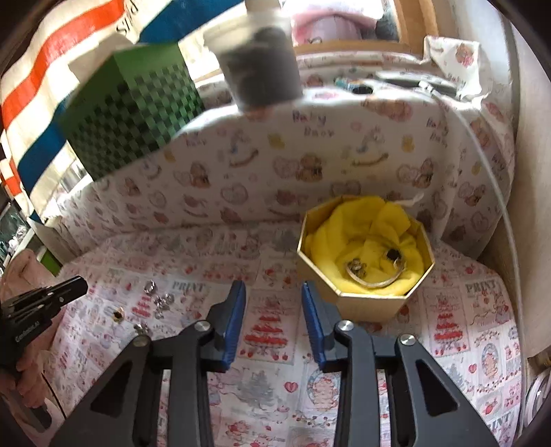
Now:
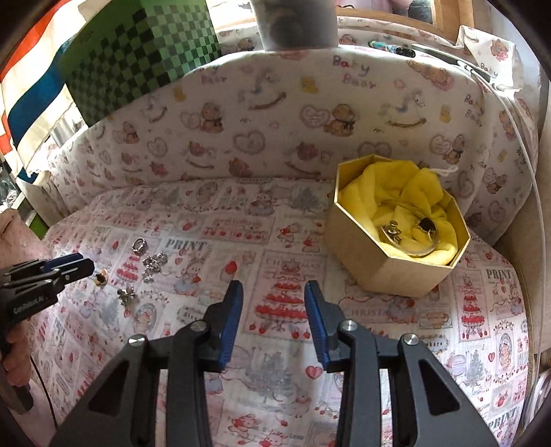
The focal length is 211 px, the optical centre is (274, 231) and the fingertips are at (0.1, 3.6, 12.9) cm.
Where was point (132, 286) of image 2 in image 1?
[145, 322]
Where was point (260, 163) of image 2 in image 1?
[246, 211]
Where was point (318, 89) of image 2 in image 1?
[284, 143]
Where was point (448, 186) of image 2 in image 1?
[424, 208]
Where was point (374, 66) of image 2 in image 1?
[330, 114]
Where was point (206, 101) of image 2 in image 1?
[192, 161]
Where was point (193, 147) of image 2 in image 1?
[188, 199]
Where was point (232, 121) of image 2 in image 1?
[217, 177]
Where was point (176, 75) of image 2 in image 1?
[163, 141]
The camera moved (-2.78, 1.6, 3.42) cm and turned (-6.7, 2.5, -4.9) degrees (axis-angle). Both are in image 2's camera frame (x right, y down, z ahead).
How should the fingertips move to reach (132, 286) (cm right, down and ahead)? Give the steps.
Match in image 1: (145, 322)
Lens distortion: too large to triangulate
Estimated depth: about 17.7 cm
Right of the camera: about -14.7 cm
Down from the camera: about 5.7 cm
From the fingertips = (right, down, depth) - fingertips = (-14.7, 5.7, 17.7) - (0.1, 3.6, 12.9) = (-14.8, 2.1, 4.8) cm
Between the fingers? no
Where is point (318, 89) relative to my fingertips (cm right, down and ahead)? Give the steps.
Match in image 1: (284, 143)
Lens distortion: too large to triangulate
Estimated depth: about 14.8 cm
Right of the camera: about 3.8 cm
Down from the camera: about -12.3 cm
From the fingertips = (right, down, depth) - fingertips = (3.8, -12.3, 14.8) - (0.1, 3.6, 12.9) = (3.7, -15.9, 1.9) cm
Between the fingers? no
